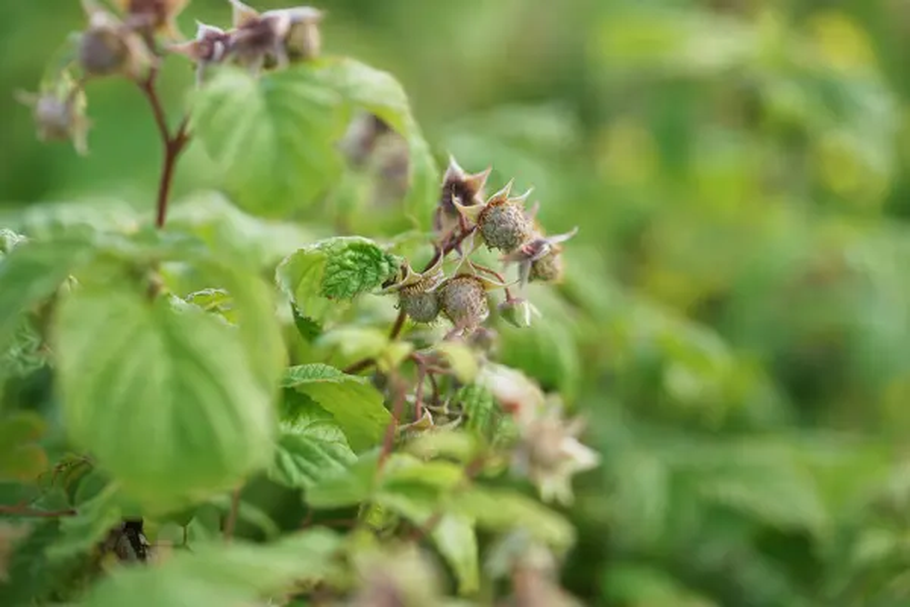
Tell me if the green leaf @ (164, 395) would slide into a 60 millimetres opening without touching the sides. Yes
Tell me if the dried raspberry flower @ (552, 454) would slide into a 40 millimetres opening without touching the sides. Yes
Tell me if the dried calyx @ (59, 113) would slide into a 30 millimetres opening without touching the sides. Yes
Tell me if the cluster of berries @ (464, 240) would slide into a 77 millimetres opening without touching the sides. Yes
